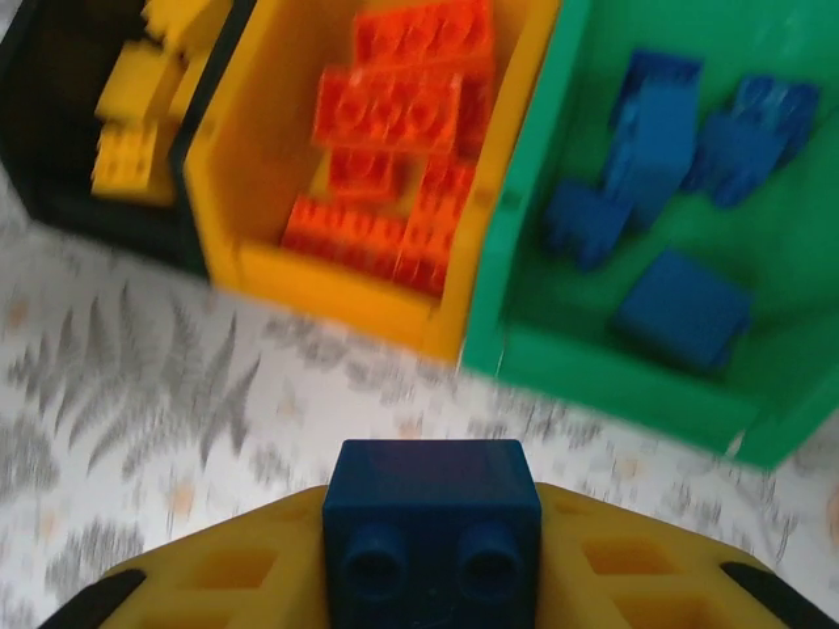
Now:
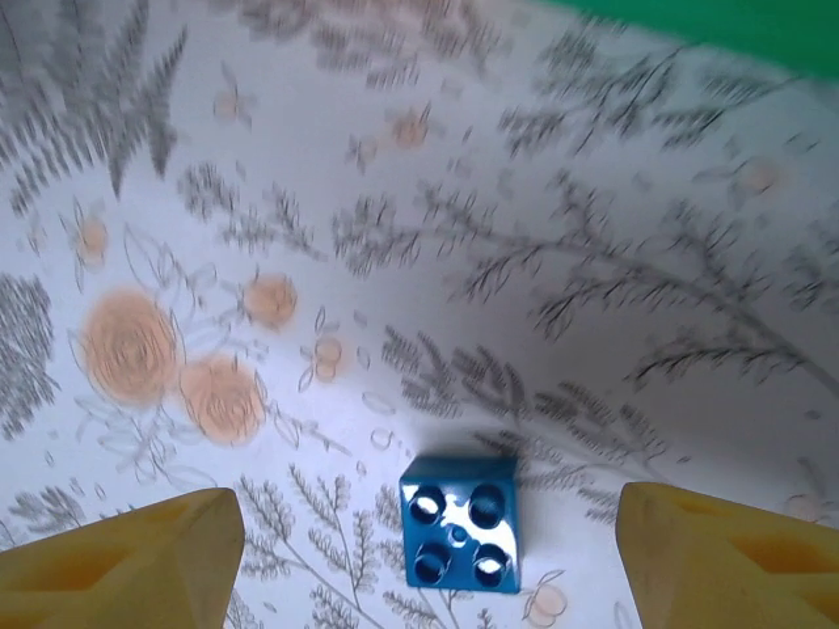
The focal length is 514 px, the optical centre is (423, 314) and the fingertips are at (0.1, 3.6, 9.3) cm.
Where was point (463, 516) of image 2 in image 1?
out of view
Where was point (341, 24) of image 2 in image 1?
[363, 362]
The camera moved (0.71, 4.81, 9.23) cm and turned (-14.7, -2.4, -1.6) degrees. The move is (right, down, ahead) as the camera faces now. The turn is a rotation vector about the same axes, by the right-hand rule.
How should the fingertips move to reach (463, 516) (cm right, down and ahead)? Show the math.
In image 1: out of view, so can't triangulate
Estimated depth ≈ 13.8 cm
Right of the camera = (x - centre x) * depth / focal length = (463 - 423) * 13.8 / 514 = 1.1 cm
Down from the camera = (y - centre y) * depth / focal length = (516 - 314) * 13.8 / 514 = 5.4 cm
From the fingertips = (right, down, depth) - fingertips = (1.1, 5.4, 13.8) - (0.1, 3.6, 9.3) = (1.0, 1.8, 4.5) cm
Between the fingers? no
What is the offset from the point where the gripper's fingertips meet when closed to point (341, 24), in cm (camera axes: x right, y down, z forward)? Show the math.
In image 1: (363, 362)
Lens distortion: small
With the camera's turn undone = (363, 362) rotated by (14.7, 2.4, 1.6) degrees = (385, 228)
Disparity in y = 228 - 24 = 204 px
Pixels from centre = 228 - 314 = -86 px
Depth = (focal length * move down - pixels from centre * move ahead) / disparity = (514 * 4.81 - (-86) * 9.23) / 204 = (2472.34 - (-793.78)) / 204 = 3266.12 / 204 = 16.0 cm
Right of the camera = (x - centre x) * depth / focal length = (341 - 423) * 16.0 / 514 = -2.6 cm
Down from the camera = (y - centre y) * depth / focal length = (24 - 314) * 16.0 / 514 = -9.0 cm
From the fingertips = (right, down, depth) - fingertips = (-2.6, -9.0, 16.0) - (0.1, 3.6, 9.3) = (-2.7, -12.6, 6.7) cm
Between the fingers? no
